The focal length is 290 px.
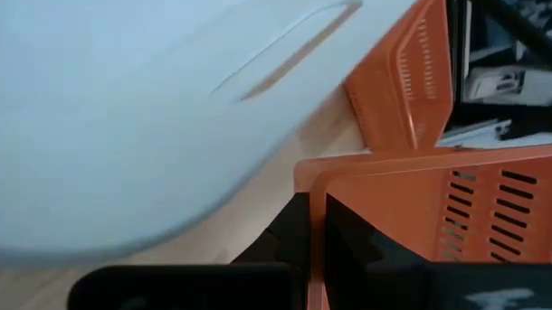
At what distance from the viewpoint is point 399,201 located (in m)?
0.156

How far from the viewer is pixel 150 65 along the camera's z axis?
156mm

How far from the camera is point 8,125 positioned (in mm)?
119

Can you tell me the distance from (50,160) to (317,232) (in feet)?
0.402

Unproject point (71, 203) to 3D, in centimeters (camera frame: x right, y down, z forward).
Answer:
(-9.7, 2.3, 14.0)

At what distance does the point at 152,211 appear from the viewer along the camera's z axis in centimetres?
17.0

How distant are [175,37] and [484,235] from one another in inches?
7.79

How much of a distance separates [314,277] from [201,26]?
0.498 ft

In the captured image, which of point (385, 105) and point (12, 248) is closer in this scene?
point (12, 248)

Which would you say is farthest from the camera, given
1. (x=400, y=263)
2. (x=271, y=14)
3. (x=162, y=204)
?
(x=271, y=14)

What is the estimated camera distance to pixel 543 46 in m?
0.413

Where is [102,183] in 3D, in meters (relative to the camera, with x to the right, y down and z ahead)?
(-0.087, 0.014, 0.149)

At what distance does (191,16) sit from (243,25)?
0.039m

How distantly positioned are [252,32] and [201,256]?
0.514ft

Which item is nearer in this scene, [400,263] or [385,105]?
[400,263]

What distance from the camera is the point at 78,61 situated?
0.435 ft

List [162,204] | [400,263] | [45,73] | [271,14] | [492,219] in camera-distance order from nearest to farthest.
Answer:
[400,263] < [45,73] < [492,219] < [162,204] < [271,14]

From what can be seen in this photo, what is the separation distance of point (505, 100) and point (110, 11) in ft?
1.990

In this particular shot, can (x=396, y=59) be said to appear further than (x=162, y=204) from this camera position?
Yes

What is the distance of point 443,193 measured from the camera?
164 mm

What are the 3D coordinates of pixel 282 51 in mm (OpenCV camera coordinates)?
(5, -79, 224)

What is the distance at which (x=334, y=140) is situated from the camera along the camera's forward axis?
298 millimetres

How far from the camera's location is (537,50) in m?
0.419
